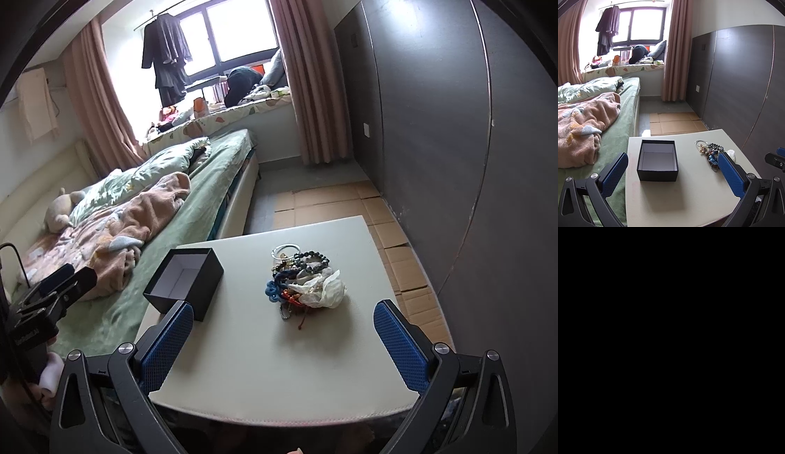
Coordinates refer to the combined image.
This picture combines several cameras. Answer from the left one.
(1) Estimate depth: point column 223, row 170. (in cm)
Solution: 94.3 centimetres.
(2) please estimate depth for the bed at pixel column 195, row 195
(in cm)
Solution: 73.2 centimetres.
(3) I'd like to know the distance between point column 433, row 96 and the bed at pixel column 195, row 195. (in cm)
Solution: 87.8 centimetres.
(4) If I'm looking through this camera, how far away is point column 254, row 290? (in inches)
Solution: 13.3 inches.
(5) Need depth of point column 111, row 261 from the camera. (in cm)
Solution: 41.8 centimetres.
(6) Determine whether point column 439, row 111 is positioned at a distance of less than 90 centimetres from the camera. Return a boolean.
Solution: True
